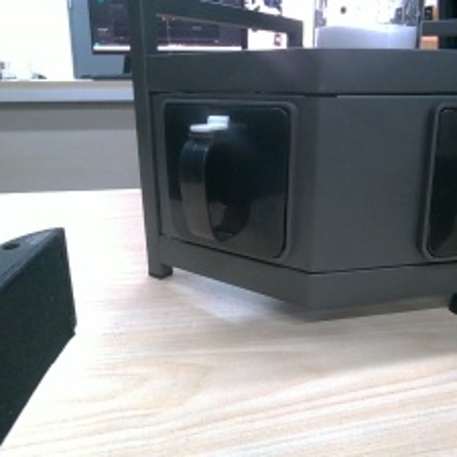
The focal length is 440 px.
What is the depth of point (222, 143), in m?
0.168
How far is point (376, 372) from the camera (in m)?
0.158
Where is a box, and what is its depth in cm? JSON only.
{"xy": [378, 173], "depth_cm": 16.9}
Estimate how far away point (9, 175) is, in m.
1.519
